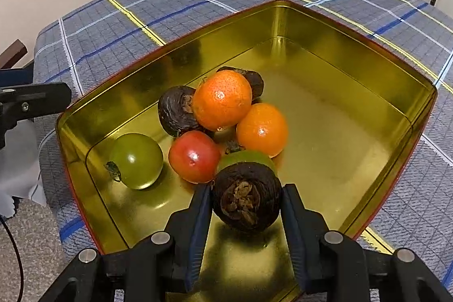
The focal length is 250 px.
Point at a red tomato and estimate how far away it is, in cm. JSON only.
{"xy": [193, 156], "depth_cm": 14.6}
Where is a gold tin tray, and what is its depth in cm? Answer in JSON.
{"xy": [376, 63], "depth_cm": 19.0}
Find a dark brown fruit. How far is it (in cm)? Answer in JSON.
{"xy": [246, 196], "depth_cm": 10.6}
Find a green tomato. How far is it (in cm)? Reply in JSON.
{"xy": [136, 159], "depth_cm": 14.0}
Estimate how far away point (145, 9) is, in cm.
32.8
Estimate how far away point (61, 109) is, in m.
0.122
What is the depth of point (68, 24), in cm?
33.5
